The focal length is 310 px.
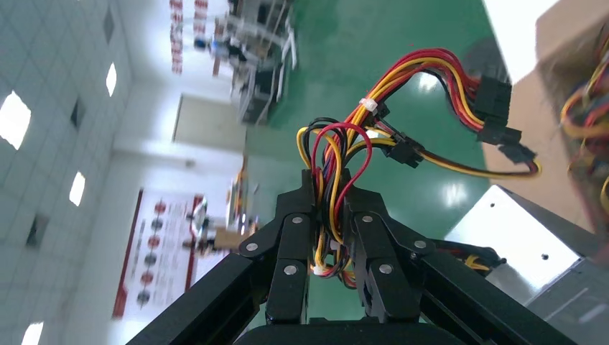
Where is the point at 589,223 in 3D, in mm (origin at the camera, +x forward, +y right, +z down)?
(396, 364, 61)

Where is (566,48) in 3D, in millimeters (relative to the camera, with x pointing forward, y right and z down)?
(456, 386, -188)

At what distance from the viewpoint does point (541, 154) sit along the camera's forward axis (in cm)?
46.8

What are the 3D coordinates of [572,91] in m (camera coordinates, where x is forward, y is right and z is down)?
(0.444, 0.383, -0.122)

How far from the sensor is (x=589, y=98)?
0.41 metres

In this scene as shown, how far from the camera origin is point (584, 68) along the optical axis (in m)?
0.45

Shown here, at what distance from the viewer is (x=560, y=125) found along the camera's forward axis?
1.471ft

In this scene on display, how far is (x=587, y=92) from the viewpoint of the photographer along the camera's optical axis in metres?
0.41

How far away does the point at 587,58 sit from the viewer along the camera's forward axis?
44.3 cm

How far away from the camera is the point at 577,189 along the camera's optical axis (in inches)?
16.27

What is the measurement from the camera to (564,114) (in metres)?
0.44

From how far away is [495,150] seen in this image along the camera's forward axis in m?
0.56
